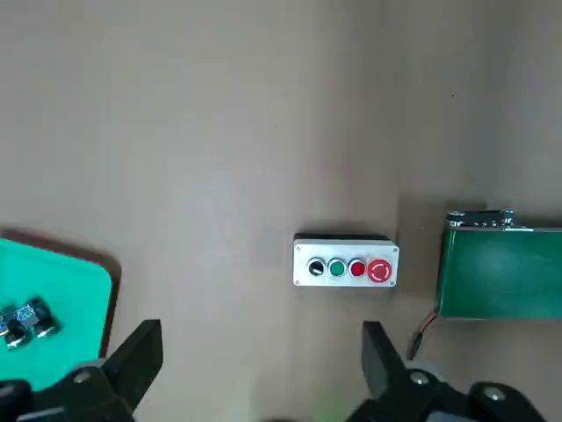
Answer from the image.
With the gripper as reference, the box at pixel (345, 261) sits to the right.
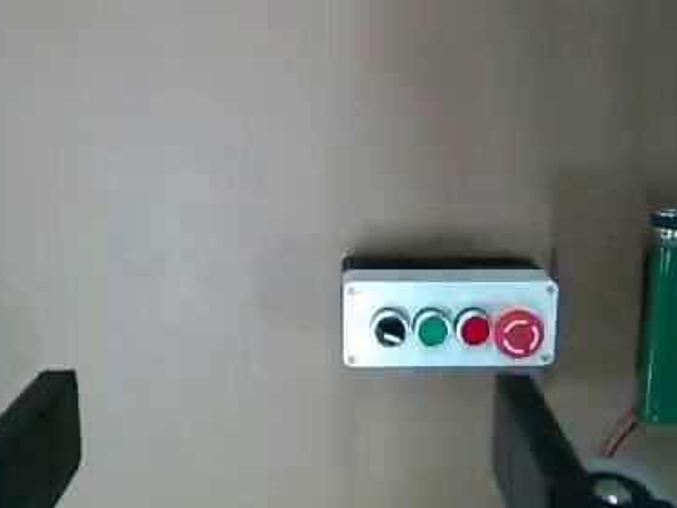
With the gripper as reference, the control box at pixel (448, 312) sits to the right.
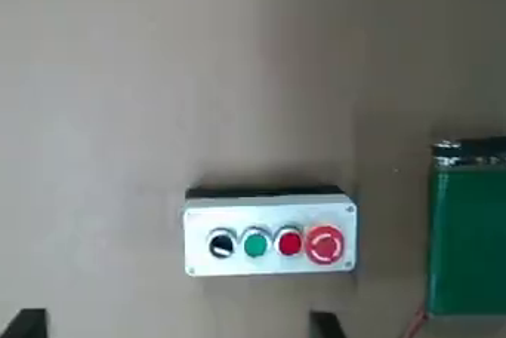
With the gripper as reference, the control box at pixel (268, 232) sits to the right.
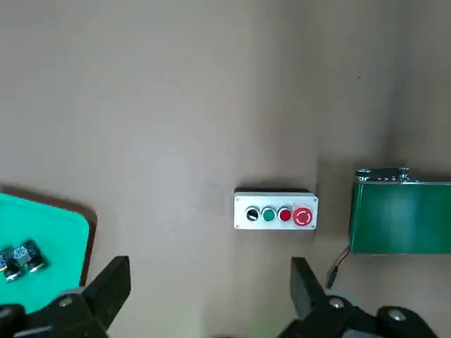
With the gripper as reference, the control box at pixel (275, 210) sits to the right.
